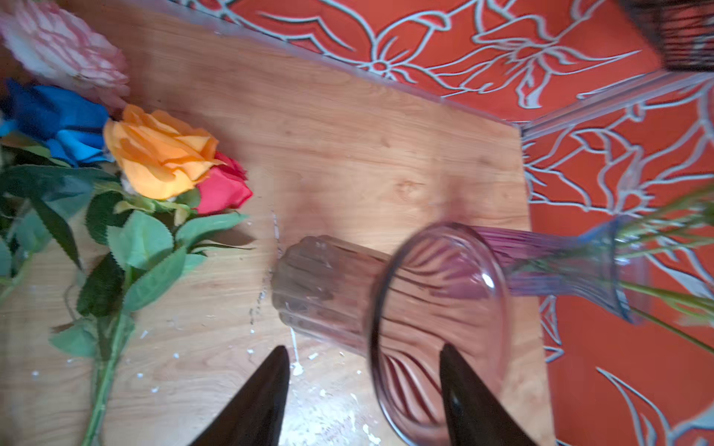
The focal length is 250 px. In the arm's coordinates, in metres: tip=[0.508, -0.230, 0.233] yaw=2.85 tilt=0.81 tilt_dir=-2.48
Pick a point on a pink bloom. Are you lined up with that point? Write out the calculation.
Pink bloom: at (66, 50)
Where the gripper would land, going straight down: (259, 294)
Offset right in the picture ≈ -0.146 m
Offset up in the picture ≈ 0.169 m
Picture right, in the arm's axes = (cos(yaw), sin(yaw)) = (cos(2.85), sin(2.85)) = (-0.958, 0.287)
Picture up, in the arm's axes = (-sin(yaw), cos(yaw)) = (-0.287, -0.958)
Move = offset right × picture right + offset up × picture up = -0.146 × (-0.958, 0.287) + 0.169 × (-0.287, -0.958) = (0.091, -0.204) m
Target = tip + move = (0.508, -0.230) + (0.091, -0.204) = (0.599, -0.434) m
Distance to move = √(0.091² + (-0.204)²) = 0.223 m
Lined up (within 0.02 m)? 0.223 ≥ 0.02, so no
